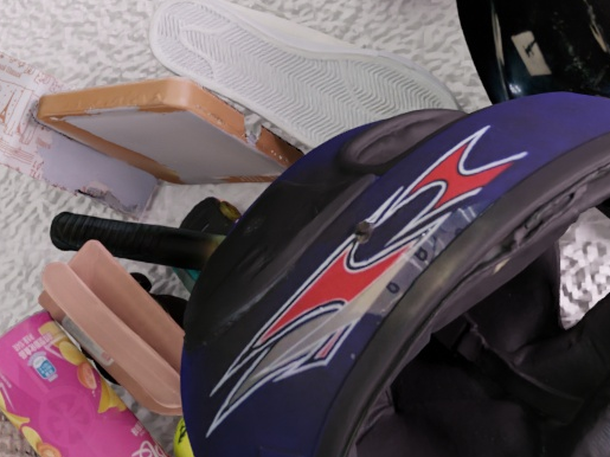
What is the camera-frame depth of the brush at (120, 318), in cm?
77.9
